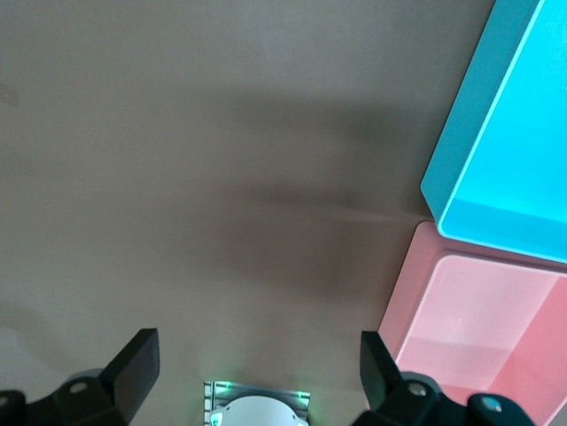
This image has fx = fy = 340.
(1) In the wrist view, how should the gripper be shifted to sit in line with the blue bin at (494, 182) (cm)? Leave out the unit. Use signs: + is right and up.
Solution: (+27.3, +6.9)
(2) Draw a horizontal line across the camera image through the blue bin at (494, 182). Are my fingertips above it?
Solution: no
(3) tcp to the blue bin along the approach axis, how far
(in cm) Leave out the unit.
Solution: 26.7
